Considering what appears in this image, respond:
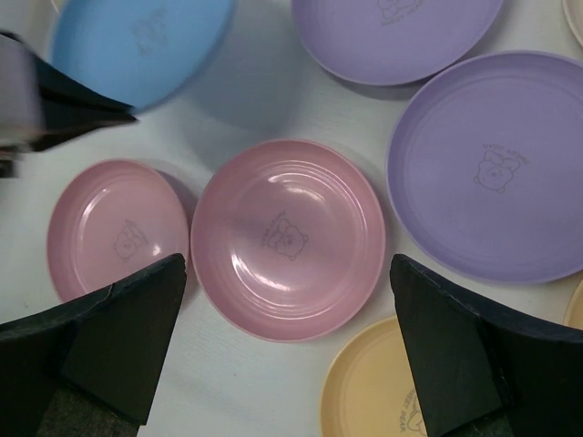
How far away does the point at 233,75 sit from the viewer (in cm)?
39.8

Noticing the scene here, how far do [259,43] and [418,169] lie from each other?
0.221 m

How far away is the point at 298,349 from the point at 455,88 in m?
0.293

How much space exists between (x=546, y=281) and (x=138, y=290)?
331 mm

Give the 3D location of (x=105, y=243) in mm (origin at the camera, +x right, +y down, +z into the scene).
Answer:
(-237, 33, 436)

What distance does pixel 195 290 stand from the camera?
0.398 meters

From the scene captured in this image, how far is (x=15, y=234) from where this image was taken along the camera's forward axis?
0.478 m

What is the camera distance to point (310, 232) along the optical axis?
0.364 metres

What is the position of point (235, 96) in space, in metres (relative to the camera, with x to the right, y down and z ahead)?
(-0.070, -0.133, 0.396)

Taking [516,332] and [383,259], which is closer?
[516,332]

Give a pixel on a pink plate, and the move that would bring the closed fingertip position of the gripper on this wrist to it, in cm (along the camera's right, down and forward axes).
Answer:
[287, 238], offset (-0.7, 0.5, 22.1)

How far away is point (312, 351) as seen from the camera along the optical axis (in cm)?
35.8

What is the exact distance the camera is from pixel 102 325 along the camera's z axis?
0.289ft

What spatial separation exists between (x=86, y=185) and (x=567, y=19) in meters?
0.523

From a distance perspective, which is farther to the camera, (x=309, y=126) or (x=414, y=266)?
(x=309, y=126)

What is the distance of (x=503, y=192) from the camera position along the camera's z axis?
1.044 ft

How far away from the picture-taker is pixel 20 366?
63 mm

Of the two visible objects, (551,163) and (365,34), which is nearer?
(551,163)
